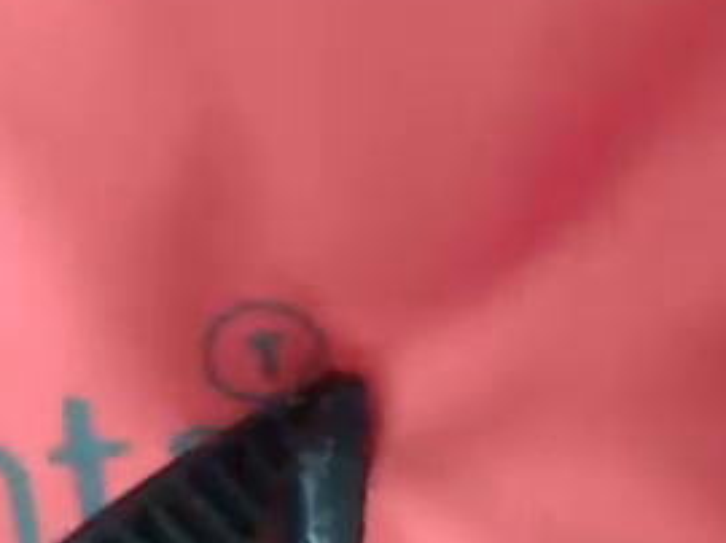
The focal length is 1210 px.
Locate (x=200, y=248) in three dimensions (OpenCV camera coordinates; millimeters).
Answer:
(-16, -2, 119)

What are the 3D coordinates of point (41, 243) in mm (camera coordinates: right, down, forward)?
(-31, -3, 119)

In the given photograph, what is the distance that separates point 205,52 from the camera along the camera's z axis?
0.111 metres

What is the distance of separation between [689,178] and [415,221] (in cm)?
2.6

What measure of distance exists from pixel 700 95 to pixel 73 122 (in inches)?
2.27

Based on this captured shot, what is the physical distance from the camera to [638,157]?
109 mm

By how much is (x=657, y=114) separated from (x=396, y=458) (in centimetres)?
4.4

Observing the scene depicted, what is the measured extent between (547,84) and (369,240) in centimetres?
2.3

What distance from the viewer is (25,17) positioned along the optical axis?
0.364ft

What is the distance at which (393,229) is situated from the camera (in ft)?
0.383

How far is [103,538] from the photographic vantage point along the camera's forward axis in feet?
0.344

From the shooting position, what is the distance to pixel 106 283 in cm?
12.1

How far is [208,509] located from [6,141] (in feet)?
0.129

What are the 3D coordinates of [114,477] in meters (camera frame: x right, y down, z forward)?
(-0.026, 0.022, 0.131)

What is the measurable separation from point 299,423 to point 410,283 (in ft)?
0.058

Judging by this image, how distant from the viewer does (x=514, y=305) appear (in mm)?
117

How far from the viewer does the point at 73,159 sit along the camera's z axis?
4.56 inches

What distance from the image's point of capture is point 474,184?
0.113 meters
